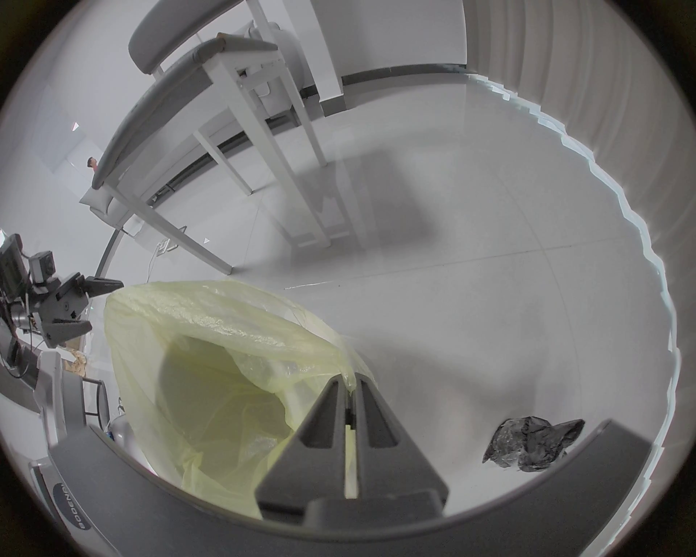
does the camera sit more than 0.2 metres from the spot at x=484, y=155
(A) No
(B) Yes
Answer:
B
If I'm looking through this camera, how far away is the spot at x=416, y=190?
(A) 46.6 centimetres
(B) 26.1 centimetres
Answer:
A
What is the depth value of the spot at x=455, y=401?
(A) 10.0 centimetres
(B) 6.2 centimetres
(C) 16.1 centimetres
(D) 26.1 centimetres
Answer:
D
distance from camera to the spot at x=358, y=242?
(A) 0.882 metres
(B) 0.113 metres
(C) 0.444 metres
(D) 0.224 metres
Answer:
C
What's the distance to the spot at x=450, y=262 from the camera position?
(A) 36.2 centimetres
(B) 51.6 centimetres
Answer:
A
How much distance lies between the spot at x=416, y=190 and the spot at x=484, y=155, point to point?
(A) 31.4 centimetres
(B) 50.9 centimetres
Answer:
A
